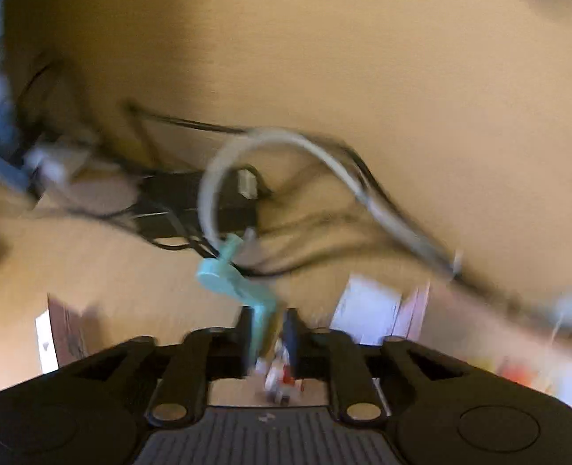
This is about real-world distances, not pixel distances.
1. I want to know how far the spot at column 429, row 0 is from the spot at column 451, row 210. Round it. Say it as you would aloud.
Seventeen centimetres
2. Is the spot at column 296, row 132 nearer the camera than the spot at column 429, row 0, or is it the reverse?
The spot at column 429, row 0
3. What's the depth to the spot at column 393, row 38? Round it. Say it as you would aloud.
Nineteen centimetres
4. Could you estimate how far the spot at column 451, row 210 is from the camera? Round it. Say it as you would aloud.
Twenty-six centimetres
5. How far from the camera would you say the spot at column 264, row 458 is? Round it. Say it as you would aloud.
Four centimetres
6. Along the viewing direction, how far away is the spot at column 549, row 270? Round it. Say it as you would aloud.
Twenty-five centimetres
7. Distance of the spot at column 296, row 132 relative to the spot at column 264, row 458? Round it. Say it as you would aloud.
Twenty-five centimetres
